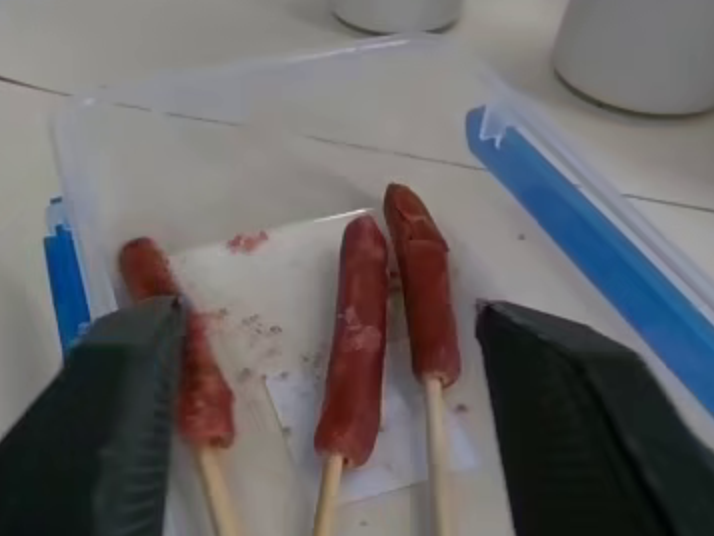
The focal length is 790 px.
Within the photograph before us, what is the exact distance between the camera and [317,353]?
0.831ft

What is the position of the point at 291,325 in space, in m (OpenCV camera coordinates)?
(-0.023, 0.019, 0.262)

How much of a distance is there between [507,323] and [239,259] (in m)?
0.199

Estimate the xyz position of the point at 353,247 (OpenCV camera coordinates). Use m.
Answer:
(-0.002, -0.007, 0.268)

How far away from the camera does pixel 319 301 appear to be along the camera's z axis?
0.888 ft

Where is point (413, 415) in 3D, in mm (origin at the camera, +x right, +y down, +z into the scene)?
(16, 44, 235)

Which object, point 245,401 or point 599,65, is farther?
point 599,65

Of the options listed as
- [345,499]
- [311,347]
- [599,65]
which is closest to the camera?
[345,499]

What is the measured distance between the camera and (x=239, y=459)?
0.729 ft

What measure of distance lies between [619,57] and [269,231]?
181 mm

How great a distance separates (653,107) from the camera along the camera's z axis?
36.5 cm

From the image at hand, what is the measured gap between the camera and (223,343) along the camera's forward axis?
25.6 centimetres

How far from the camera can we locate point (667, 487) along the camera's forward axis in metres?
0.065

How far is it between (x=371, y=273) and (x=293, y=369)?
0.041 metres

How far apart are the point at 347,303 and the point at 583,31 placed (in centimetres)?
19.9

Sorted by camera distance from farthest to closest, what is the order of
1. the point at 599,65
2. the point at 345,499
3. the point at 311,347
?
the point at 599,65 → the point at 311,347 → the point at 345,499

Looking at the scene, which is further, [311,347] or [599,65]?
[599,65]

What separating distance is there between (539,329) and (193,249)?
0.711ft

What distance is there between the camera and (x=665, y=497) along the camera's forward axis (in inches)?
2.52

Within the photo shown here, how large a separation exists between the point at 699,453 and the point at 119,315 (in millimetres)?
62

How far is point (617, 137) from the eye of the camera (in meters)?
0.367

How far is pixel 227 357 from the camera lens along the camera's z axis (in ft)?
0.824

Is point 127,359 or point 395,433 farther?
point 395,433
